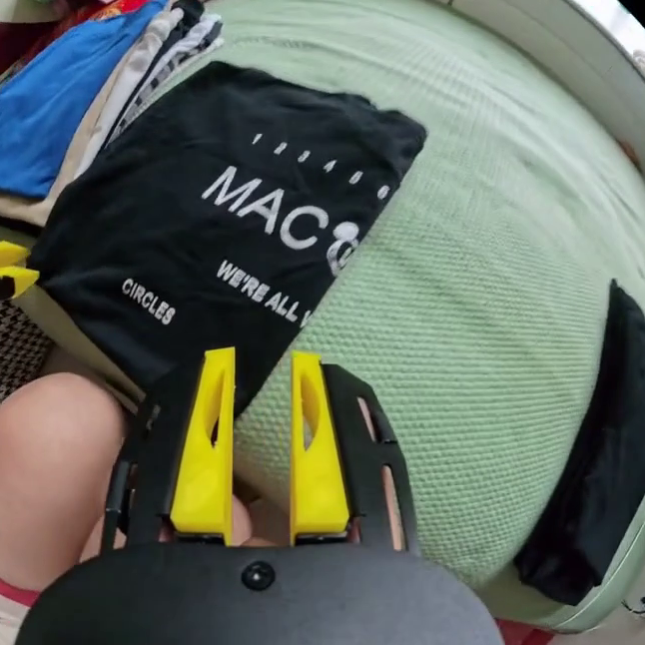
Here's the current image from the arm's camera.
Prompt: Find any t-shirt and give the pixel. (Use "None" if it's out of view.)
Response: (226, 207)

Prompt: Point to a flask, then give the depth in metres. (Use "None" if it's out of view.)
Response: None

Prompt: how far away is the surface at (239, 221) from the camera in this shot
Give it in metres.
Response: around 0.178m

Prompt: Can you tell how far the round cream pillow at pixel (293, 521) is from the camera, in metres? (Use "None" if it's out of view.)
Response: None

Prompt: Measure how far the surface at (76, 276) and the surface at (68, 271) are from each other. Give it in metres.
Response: around 0.012m

